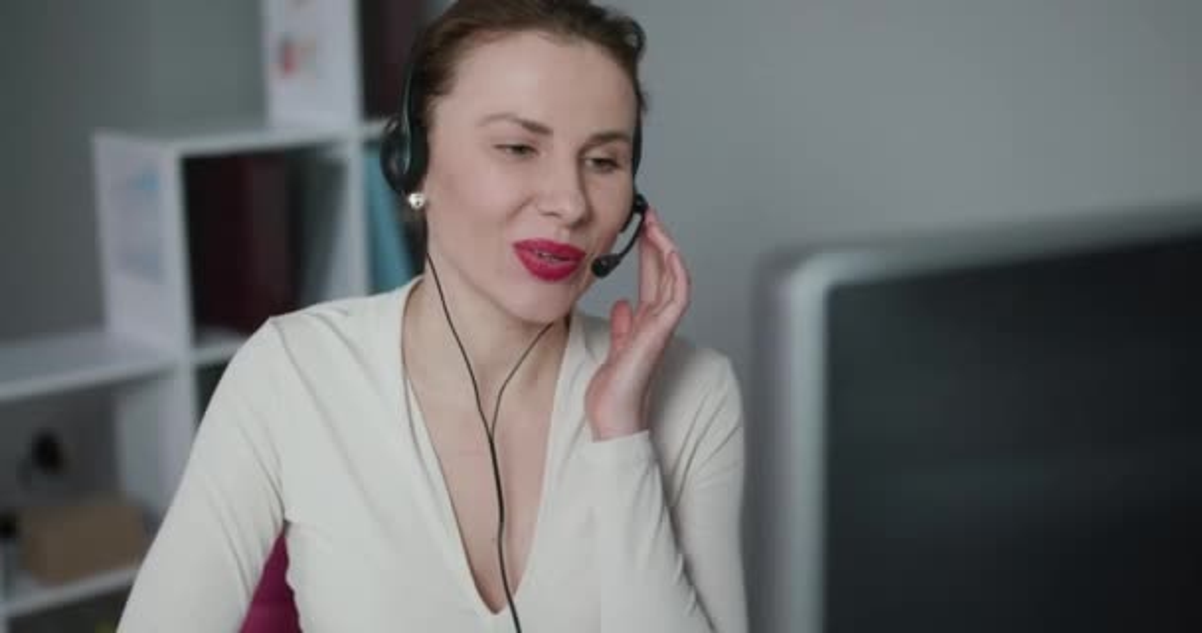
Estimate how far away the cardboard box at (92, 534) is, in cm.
243.0
